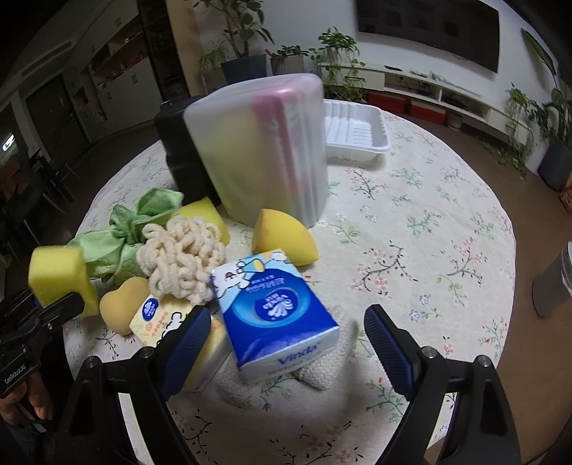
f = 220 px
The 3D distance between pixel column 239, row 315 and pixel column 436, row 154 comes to thirty-five centimetres.
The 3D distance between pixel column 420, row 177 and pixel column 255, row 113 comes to twenty-two centimetres.
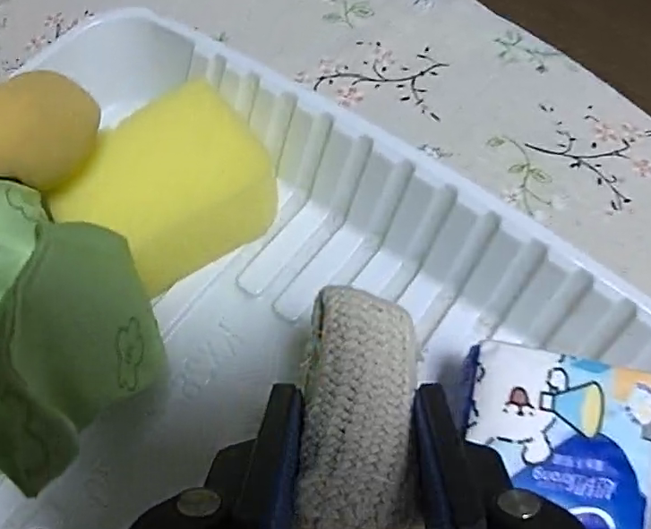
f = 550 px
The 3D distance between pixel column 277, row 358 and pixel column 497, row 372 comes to six centimetres.
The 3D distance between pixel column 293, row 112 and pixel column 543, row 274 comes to nine centimetres.
